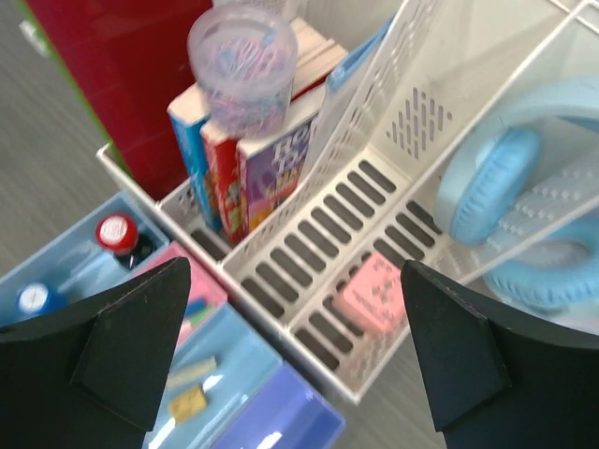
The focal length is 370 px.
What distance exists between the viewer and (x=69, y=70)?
215 mm

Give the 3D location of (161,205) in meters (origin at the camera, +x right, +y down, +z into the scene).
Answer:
(-0.127, -0.017, 0.332)

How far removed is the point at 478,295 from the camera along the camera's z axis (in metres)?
0.10

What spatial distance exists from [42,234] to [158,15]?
29.1 cm

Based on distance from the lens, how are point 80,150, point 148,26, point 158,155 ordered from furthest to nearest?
1. point 80,150
2. point 158,155
3. point 148,26

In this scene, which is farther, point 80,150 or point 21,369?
point 80,150

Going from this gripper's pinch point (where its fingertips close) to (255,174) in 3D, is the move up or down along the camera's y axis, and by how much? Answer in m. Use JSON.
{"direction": "up", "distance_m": 0.054}

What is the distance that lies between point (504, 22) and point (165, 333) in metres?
0.30

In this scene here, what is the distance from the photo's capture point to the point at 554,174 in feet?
0.97

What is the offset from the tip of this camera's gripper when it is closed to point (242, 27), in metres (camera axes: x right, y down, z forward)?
(-0.030, -0.130, 0.059)

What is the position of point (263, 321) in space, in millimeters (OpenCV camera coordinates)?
(-35, 90, 340)

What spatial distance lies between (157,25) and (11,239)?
0.30 meters

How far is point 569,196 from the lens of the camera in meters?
0.26

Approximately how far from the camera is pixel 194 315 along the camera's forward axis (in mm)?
378

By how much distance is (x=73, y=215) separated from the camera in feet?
1.33

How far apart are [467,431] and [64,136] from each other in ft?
1.64

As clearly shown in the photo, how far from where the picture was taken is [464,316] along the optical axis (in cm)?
9.2

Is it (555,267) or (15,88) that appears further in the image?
(15,88)

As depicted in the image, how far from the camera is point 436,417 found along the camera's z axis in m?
0.11

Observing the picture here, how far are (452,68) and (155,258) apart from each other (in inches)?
12.36

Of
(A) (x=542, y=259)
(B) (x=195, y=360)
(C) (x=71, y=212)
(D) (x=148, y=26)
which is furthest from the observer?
(C) (x=71, y=212)

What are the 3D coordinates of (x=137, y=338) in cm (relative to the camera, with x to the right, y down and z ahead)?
(-4.6, 3.2, 10.3)

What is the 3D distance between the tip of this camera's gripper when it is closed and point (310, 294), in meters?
0.27

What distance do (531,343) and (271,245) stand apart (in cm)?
36.5

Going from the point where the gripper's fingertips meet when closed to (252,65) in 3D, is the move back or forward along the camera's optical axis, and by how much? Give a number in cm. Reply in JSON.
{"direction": "forward", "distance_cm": 5.7}

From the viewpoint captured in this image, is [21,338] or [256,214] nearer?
[21,338]

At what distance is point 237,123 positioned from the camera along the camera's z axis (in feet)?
0.72
